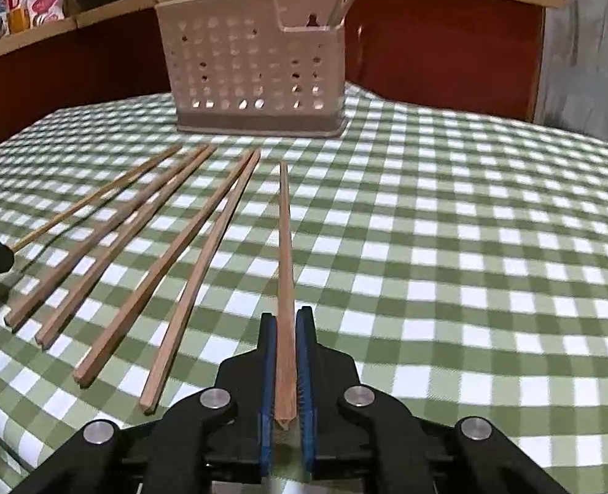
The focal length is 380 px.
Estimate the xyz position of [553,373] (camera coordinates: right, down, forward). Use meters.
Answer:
(0.115, 0.059, 0.138)

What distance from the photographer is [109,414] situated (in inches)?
5.31

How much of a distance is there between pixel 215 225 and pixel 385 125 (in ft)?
0.735

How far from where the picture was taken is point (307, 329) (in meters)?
0.107

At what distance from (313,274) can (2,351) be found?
0.607 feet

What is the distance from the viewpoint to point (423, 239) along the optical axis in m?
0.220

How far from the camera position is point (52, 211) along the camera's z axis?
27.0 centimetres

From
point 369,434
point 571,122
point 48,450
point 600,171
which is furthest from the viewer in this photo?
point 571,122

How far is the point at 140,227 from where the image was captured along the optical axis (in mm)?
241

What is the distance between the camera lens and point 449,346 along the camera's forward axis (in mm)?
158

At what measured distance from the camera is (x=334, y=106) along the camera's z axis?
32.9 cm

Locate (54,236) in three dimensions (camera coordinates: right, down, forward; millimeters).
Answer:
(-187, -6, 239)

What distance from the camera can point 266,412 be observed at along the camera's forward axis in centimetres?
7.4

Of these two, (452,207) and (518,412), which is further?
(452,207)

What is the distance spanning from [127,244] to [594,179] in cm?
40.2

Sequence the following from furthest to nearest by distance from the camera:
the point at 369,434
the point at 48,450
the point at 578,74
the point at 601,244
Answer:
the point at 578,74 > the point at 601,244 > the point at 48,450 > the point at 369,434

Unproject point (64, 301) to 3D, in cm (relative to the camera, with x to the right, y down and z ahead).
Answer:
(-13.4, 3.2, 17.9)

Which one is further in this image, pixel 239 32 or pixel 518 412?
pixel 239 32

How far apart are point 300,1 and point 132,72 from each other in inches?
26.71

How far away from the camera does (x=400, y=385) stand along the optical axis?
144 mm

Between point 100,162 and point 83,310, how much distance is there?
0.217m

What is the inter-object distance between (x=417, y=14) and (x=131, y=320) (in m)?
0.645

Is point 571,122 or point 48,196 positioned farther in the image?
point 571,122
